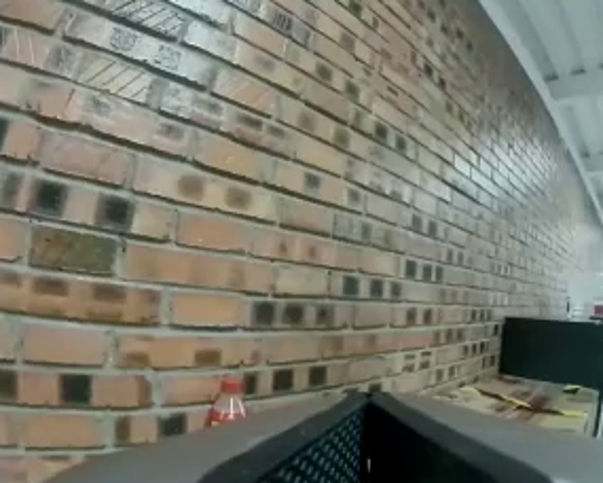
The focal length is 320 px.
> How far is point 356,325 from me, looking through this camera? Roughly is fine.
Roughly 62 cm from the viewpoint.
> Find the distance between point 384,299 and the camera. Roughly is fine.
It's about 67 cm away.
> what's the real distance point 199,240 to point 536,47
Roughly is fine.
That's roughly 251 cm.
